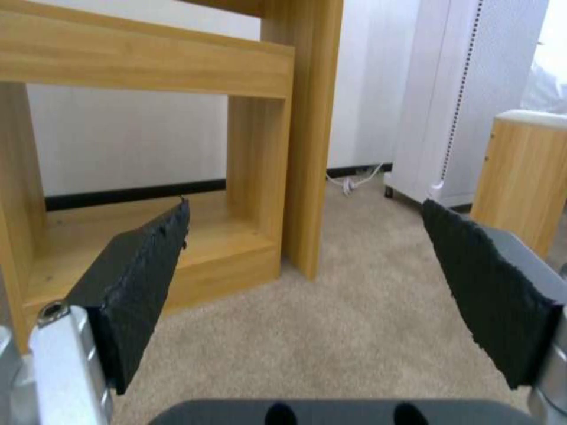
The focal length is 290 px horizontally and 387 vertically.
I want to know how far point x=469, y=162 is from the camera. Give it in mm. The camera is 1122 mm from point x=469, y=162.
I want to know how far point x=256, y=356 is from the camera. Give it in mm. The camera is 597 mm from point x=256, y=356.
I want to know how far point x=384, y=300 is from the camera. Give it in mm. The camera is 792 mm from point x=384, y=300.
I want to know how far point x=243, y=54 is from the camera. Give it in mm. The camera is 601 mm from point x=243, y=54.
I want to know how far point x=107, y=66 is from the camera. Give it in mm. The camera is 495 mm from point x=107, y=66.
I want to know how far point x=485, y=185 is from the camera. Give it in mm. The camera is 867 mm from point x=485, y=185.
